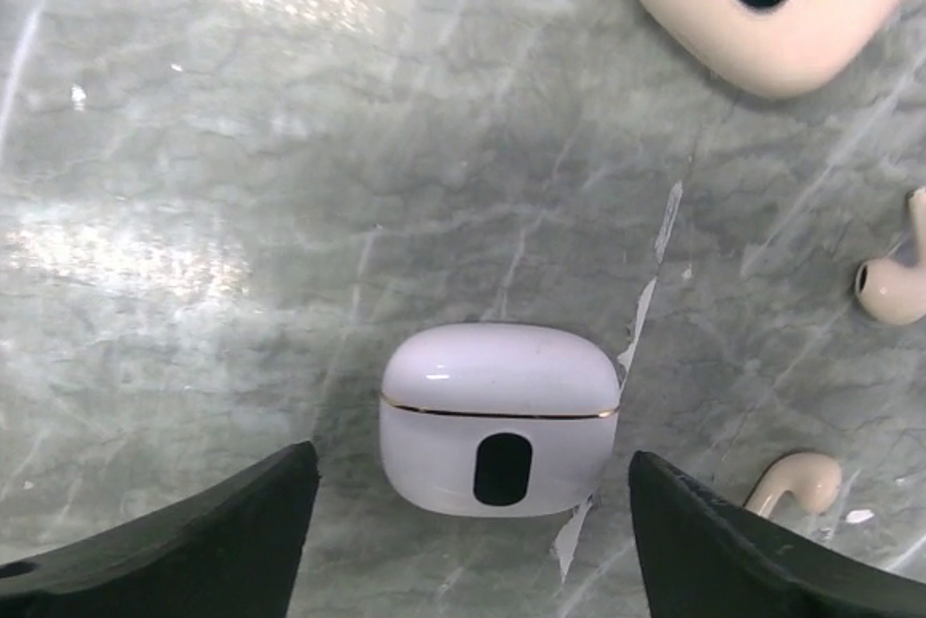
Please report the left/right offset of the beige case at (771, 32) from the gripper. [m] I'd say 0.054 metres right.
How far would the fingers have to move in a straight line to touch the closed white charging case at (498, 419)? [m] It's 0.022 metres.
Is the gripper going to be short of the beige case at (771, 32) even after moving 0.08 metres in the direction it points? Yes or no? No.
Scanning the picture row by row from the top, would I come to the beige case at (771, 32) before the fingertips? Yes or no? Yes.
